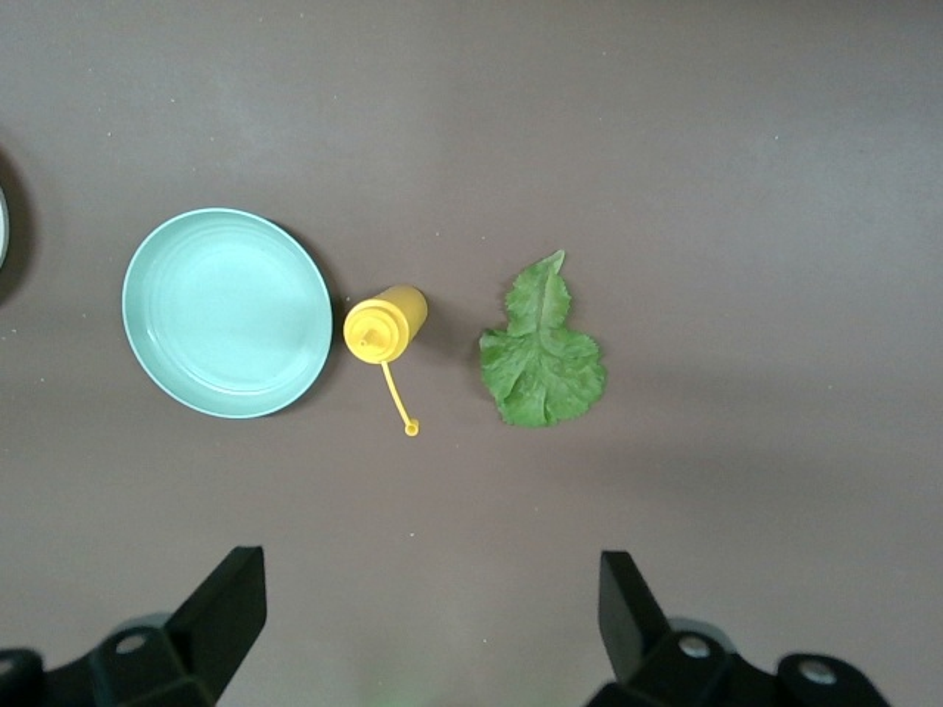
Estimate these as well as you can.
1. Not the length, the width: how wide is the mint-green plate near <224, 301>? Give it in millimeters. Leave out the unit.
197
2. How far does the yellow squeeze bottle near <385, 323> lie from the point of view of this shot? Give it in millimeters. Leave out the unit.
400
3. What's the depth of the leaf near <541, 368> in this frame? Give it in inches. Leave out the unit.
21.7
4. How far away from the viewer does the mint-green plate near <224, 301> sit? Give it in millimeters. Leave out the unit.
545
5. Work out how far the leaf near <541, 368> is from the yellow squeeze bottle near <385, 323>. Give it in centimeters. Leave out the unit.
20.0
